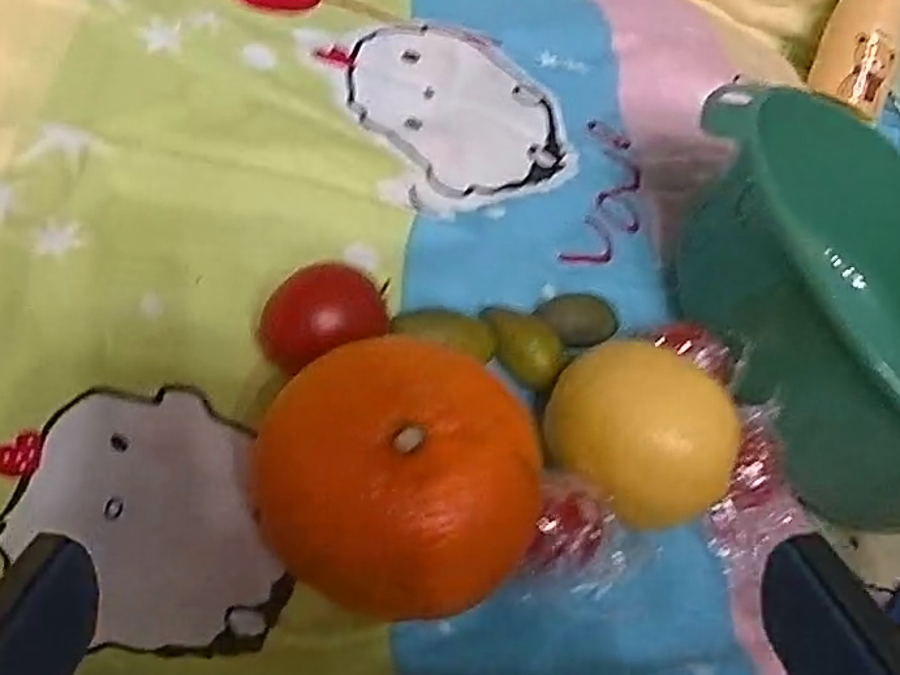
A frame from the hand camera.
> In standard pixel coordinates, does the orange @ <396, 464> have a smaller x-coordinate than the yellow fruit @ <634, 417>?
yes
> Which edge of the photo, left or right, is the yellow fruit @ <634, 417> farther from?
left
